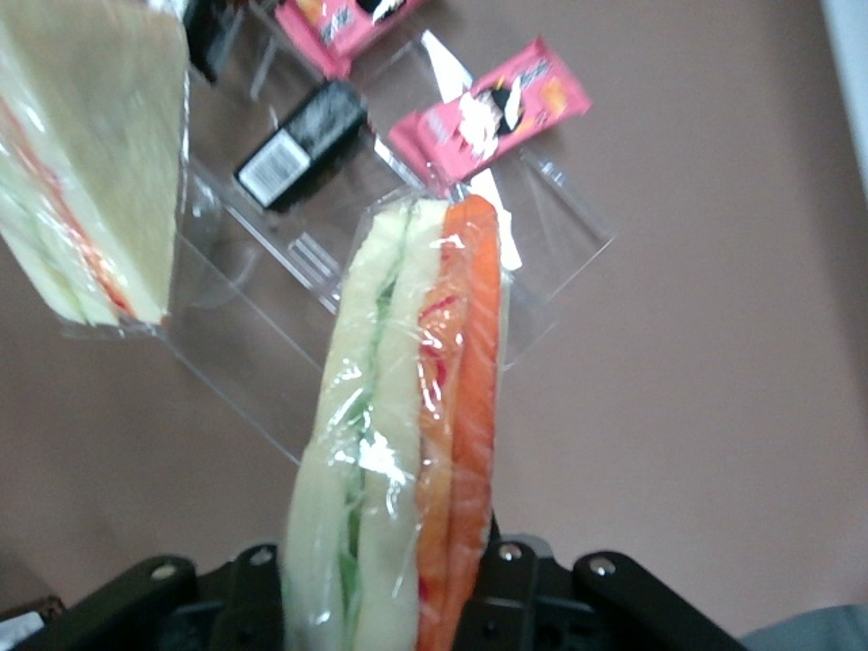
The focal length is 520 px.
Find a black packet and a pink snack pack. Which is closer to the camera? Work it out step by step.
Black packet: pixel (318, 139), depth ~ 26.0 cm
Pink snack pack: pixel (448, 141), depth ~ 33.9 cm
Compare the depths: 26.0 < 33.9
Closer to the camera: black packet
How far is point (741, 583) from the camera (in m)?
0.462
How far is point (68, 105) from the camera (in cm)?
17.5
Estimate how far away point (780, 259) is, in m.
0.428
